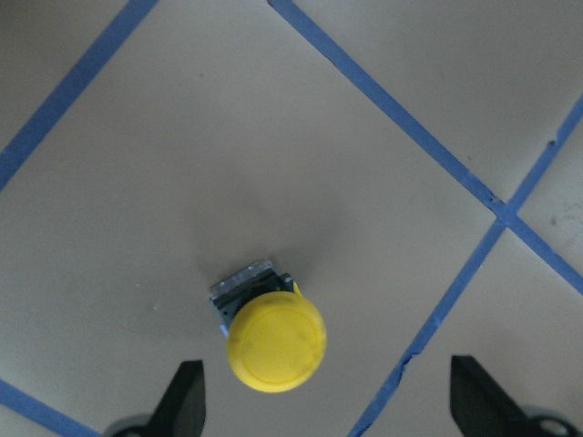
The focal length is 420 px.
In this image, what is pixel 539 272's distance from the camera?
282 mm

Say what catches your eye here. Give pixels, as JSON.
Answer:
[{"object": "yellow button", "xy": [272, 337]}]

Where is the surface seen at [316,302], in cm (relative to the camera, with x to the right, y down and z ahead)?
(1.3, 4.8, 24.3)

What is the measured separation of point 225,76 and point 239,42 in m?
0.020

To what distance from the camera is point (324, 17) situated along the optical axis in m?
0.234

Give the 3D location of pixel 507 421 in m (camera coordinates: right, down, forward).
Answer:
(0.056, 0.053, 0.110)

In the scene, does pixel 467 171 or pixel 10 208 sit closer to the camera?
pixel 10 208

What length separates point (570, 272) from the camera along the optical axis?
289 mm

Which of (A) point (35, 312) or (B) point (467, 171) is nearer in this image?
(A) point (35, 312)

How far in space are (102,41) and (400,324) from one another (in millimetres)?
225

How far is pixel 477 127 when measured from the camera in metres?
0.263

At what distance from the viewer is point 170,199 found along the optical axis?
220mm

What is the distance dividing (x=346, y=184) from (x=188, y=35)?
0.378 ft

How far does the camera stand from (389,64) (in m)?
0.245

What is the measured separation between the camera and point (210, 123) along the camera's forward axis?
222mm

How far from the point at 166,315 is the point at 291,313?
71 millimetres

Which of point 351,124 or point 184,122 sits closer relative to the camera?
point 184,122

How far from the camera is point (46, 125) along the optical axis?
203 millimetres
